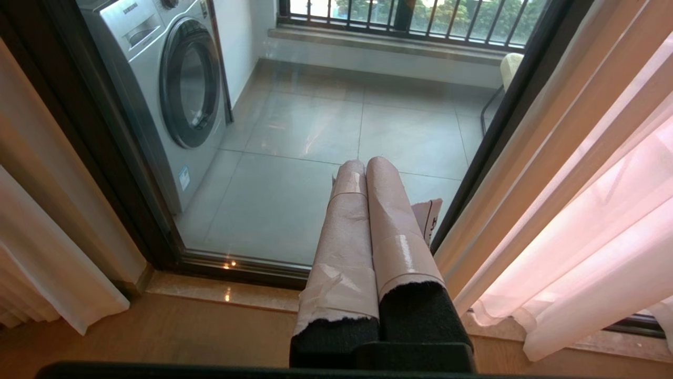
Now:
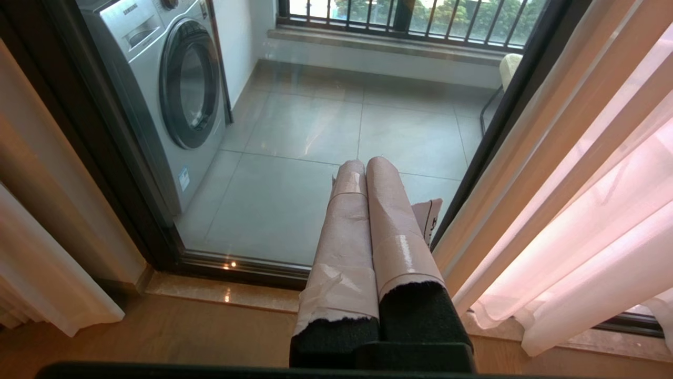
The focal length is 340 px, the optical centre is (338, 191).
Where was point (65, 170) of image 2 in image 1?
[65, 170]
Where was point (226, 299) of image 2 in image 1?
[226, 298]
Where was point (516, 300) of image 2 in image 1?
[515, 299]
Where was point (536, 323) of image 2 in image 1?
[538, 326]
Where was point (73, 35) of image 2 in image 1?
[74, 34]
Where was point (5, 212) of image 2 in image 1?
[5, 211]
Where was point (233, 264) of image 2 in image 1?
[233, 264]
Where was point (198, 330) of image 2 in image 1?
[198, 330]
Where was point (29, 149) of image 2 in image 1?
[29, 149]
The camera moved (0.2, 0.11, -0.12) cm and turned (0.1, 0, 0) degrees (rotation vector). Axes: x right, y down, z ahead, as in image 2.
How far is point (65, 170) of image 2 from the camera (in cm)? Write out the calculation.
Same point in image 1: (65, 170)
Lens distortion: small
Without the rotation = (65, 170) rotated by (-0.1, 0, 0) degrees = (65, 171)
Parallax in y = 171 - 170 = 1 px, too small to triangulate
Estimated depth ~ 74.4 cm
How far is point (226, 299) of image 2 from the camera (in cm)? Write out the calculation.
Same point in image 1: (226, 298)
Lens distortion: small
Without the rotation = (226, 298) rotated by (-0.1, 0, 0) degrees = (226, 299)
Parallax in x = 226 - 226 = 0 px, too small to triangulate
Estimated depth ~ 104.0 cm
